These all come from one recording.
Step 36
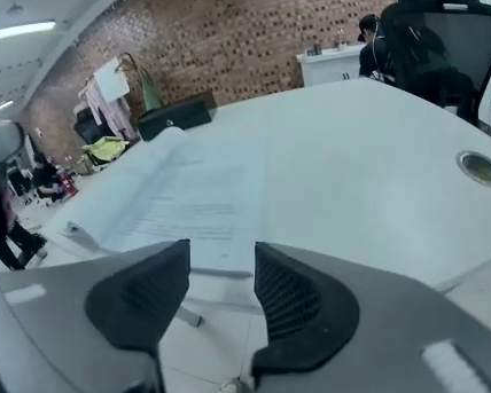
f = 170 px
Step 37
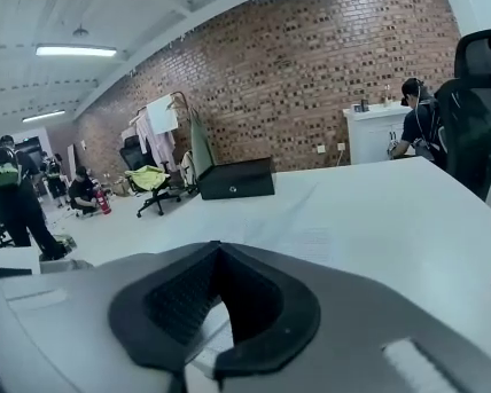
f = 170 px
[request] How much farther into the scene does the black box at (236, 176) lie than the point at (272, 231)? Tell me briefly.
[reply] 145 mm.
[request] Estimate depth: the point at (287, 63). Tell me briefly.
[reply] Depth: 1619 mm.
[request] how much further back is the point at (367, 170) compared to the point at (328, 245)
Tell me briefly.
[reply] Something like 194 mm.
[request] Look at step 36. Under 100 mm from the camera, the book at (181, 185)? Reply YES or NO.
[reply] NO.
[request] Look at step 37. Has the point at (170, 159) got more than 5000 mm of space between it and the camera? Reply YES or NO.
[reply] NO.
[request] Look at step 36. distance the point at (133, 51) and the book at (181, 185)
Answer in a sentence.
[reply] It comes to 2694 mm.
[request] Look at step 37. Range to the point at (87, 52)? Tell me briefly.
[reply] Approximately 1151 mm.
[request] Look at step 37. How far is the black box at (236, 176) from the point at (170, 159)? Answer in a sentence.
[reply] That's roughly 2295 mm.
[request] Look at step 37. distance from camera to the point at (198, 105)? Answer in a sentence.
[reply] The camera is 2218 mm from the point at (198, 105).
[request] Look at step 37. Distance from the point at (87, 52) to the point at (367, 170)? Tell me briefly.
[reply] 3019 mm or so.
